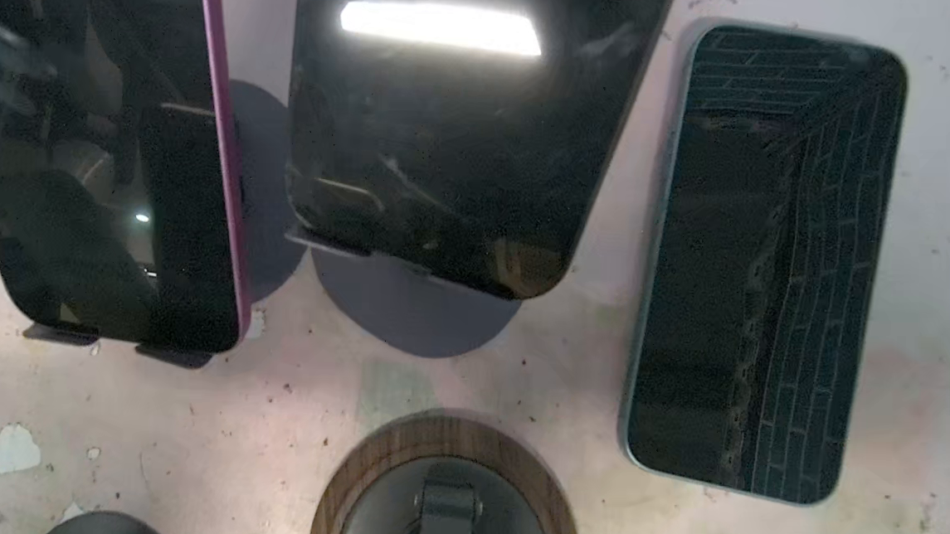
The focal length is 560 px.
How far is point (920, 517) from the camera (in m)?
0.190
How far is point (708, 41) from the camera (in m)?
0.195
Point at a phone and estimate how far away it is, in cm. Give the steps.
Position in the image: (783, 159)
Endpoints: (722, 486), (802, 34)
Apparent size = √((802 - 722)² + (486 - 34)²) = 459 px
Real size ≈ 14.6 cm
Distance = focal length · real size / apparent size = 560 · 14.6 / 459 = 17.8 cm
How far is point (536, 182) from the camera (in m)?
0.120
